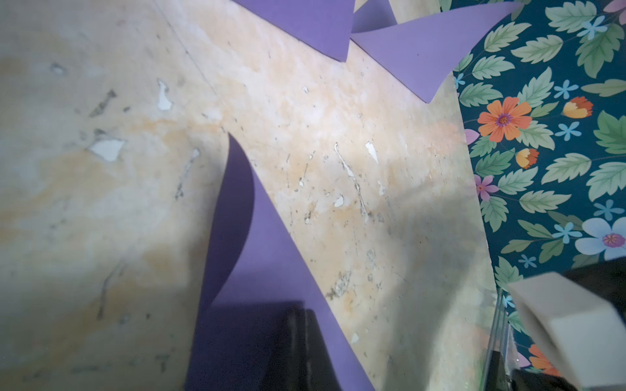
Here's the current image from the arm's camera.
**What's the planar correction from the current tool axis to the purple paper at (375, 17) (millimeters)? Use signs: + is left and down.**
(-74, -141)

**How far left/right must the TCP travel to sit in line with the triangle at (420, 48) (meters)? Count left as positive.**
-0.116

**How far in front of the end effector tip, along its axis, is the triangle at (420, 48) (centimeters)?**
19.3

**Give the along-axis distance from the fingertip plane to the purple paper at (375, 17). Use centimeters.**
21.9

